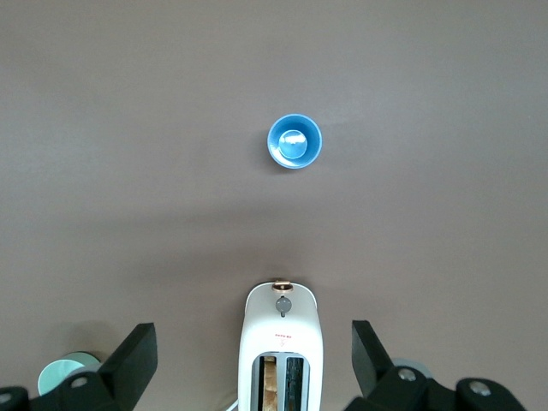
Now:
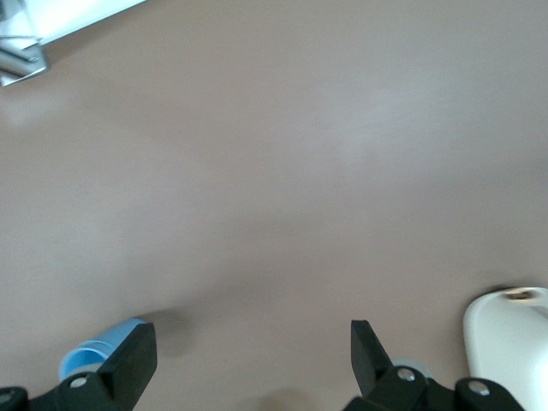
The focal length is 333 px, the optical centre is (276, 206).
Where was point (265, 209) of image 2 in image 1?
[110, 169]
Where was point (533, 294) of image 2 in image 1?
[292, 287]
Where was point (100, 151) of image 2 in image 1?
out of view
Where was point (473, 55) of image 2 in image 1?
[299, 92]
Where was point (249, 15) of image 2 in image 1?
out of view
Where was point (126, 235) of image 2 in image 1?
out of view
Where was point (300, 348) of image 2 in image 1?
[115, 291]
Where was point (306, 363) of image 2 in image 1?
[117, 304]
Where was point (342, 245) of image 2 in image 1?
[165, 215]
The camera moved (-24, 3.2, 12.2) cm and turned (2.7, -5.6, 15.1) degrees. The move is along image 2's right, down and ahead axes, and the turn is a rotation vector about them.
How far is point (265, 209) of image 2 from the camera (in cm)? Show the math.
Match in image 1: (110, 169)
Lens distortion: small
With the camera's turn undone = (110, 169) rotated by (-2.7, 5.6, -15.1) degrees = (147, 224)
Shift in x = 147 - 265 = -118 px
Pixels from centre = 147 - 276 = -129 px
Depth = (focal length * move right - pixels from centre * move ahead) / shift = (333 * (-24) - (-129) * 12.2) / (-118) = (-7992 - (-1573.8)) / (-118) = -6418.2 / (-118) = 54.4 cm
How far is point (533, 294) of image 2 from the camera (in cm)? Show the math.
Match in image 1: (292, 287)
Lens distortion: small
With the camera's turn undone = (292, 287) rotated by (-2.7, 5.6, -15.1) degrees = (348, 293)
Shift in x = 348 - 533 = -185 px
Pixels from centre = 348 - 276 = 72 px
Depth = (focal length * move right - pixels from centre * move ahead) / shift = (333 * (-24) - 72 * 12.2) / (-185) = (-7992 - 878.4) / (-185) = -8870.4 / (-185) = 47.9 cm
